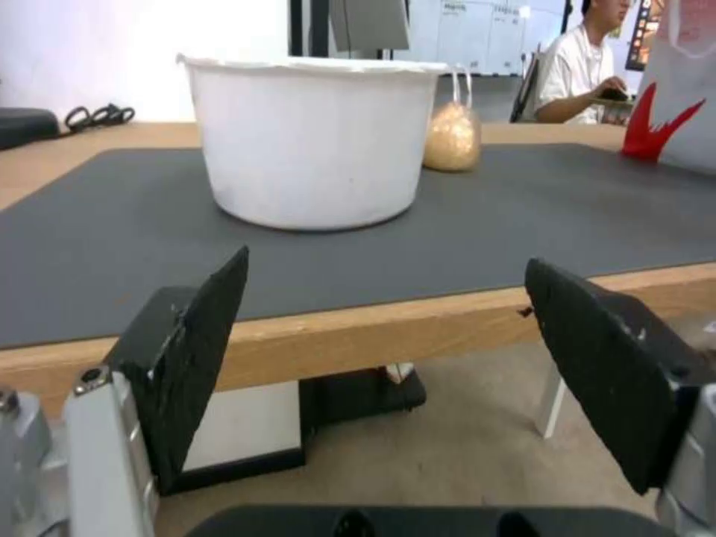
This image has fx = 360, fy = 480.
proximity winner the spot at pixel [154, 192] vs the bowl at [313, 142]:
The bowl at [313, 142].
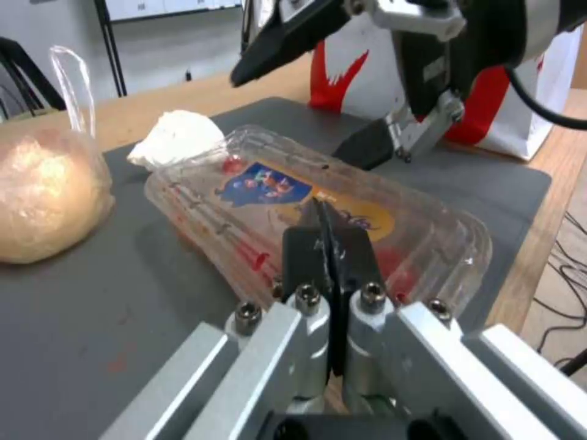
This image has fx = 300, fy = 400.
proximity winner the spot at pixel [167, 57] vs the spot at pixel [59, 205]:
The spot at pixel [59, 205].
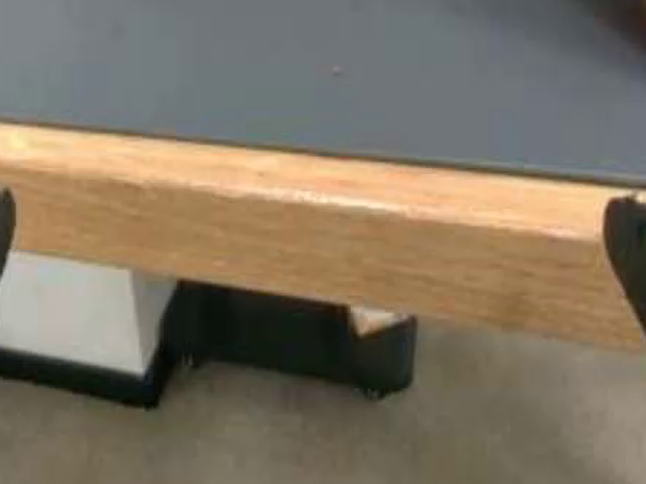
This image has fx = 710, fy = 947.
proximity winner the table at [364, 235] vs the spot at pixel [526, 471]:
The table at [364, 235].
